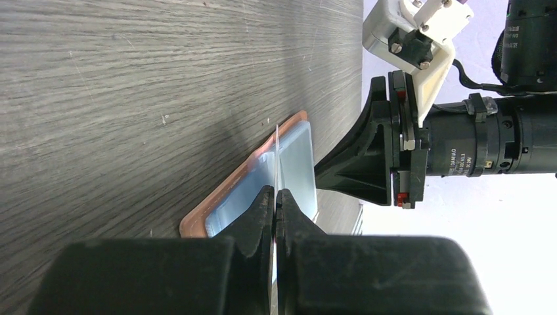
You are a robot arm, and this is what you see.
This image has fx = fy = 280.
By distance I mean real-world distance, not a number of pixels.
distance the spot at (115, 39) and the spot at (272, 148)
about 12.4 cm
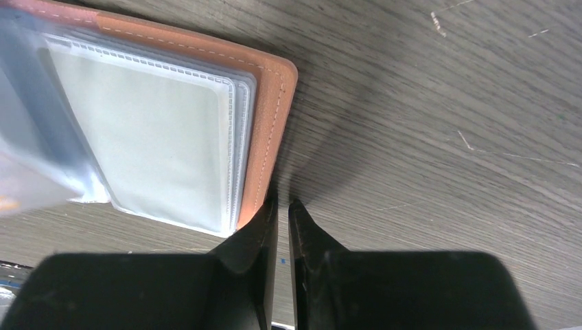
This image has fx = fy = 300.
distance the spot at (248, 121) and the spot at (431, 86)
about 5.8 cm
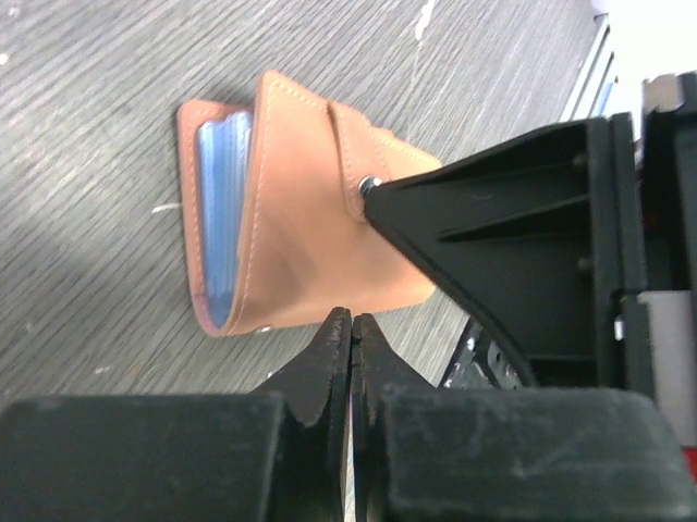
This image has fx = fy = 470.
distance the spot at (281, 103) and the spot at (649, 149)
about 10.1 cm
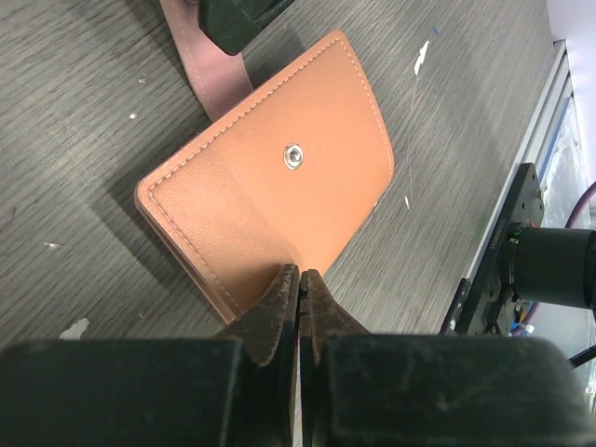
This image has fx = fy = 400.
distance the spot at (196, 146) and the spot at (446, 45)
about 21.9 cm
